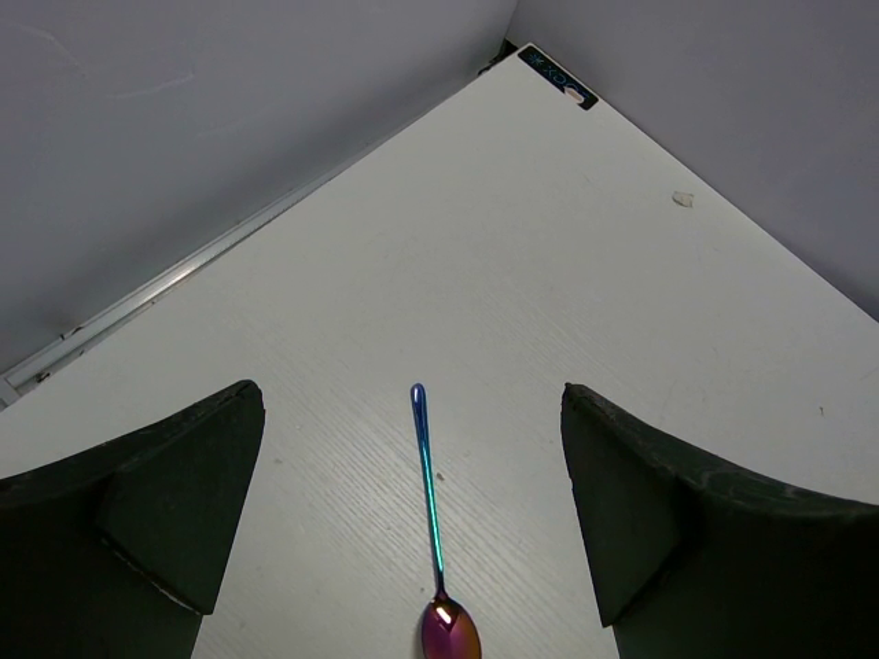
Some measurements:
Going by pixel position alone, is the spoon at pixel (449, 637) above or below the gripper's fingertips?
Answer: below
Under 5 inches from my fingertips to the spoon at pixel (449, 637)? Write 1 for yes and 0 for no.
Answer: 0
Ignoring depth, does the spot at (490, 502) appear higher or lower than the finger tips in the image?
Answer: lower
